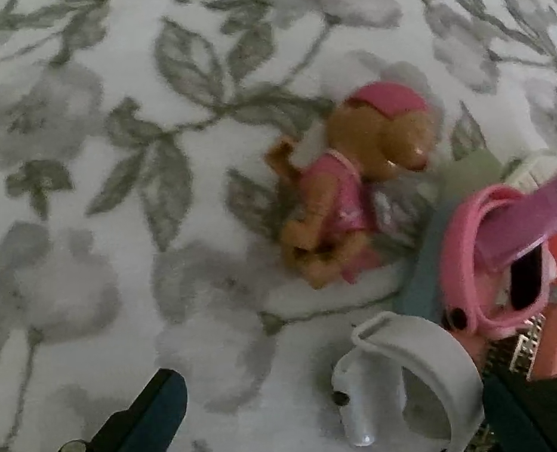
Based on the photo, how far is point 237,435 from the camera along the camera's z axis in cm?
12.4

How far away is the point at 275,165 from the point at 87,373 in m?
0.107

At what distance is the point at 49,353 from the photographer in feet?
0.394

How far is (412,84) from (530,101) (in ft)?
0.283

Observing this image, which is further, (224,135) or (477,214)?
(224,135)

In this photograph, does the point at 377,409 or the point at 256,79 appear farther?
the point at 256,79

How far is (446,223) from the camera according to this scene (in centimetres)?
13.7

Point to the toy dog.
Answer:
[352,195]

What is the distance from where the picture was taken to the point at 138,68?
148 millimetres

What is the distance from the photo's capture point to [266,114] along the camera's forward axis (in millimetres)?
150

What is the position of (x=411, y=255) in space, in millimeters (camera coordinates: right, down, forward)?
(55, 12, 146)

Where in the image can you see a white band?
[406, 392]

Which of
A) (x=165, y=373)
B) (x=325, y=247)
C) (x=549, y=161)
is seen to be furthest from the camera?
(x=549, y=161)

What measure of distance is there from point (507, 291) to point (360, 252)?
6.4cm

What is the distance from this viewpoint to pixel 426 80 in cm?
16.6

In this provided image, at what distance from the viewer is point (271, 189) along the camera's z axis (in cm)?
14.4

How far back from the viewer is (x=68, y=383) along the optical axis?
0.119m

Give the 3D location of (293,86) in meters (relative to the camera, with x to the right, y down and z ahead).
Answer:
(0.005, -0.062, 0.155)

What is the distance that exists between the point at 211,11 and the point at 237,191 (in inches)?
3.82
